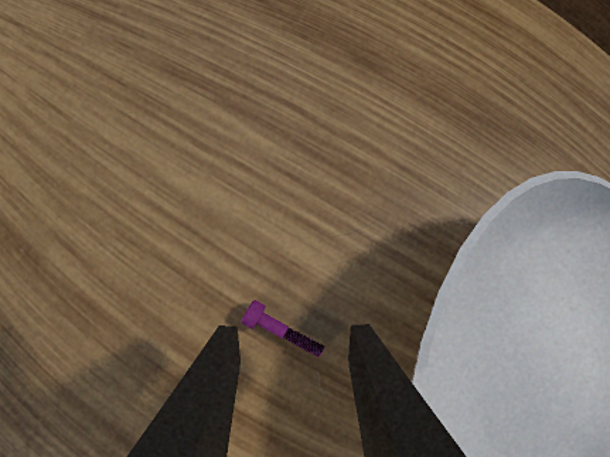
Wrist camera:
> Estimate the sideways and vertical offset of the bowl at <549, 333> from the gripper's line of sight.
4.4 inches right, then 1.2 inches down
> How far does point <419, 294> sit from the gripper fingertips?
around 2.6 inches
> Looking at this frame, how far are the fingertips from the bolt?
around 1.2 inches
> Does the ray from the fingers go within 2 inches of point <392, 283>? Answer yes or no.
yes
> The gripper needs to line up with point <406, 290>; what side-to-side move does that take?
1.7 inches right
